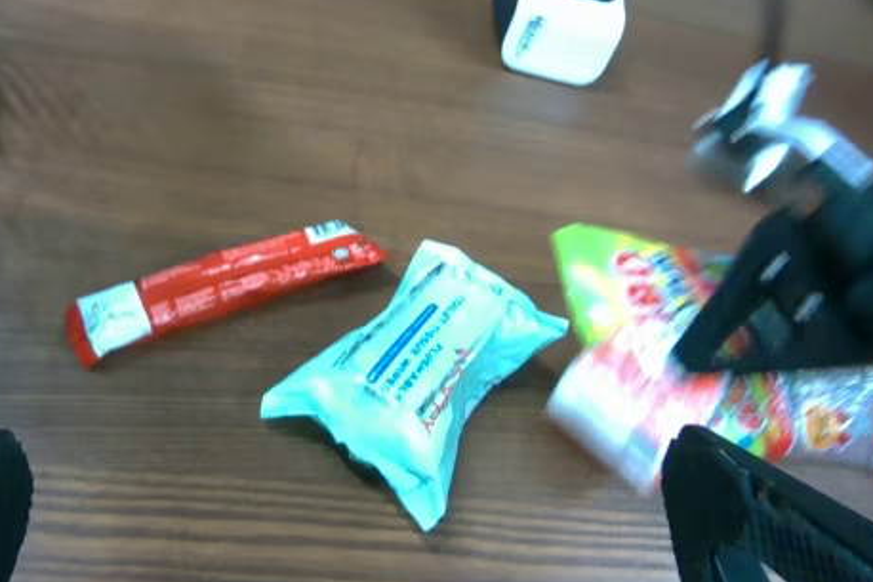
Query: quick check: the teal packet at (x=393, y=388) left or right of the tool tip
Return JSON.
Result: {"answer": "right"}
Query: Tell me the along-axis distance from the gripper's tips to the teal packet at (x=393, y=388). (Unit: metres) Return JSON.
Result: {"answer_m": 0.127}
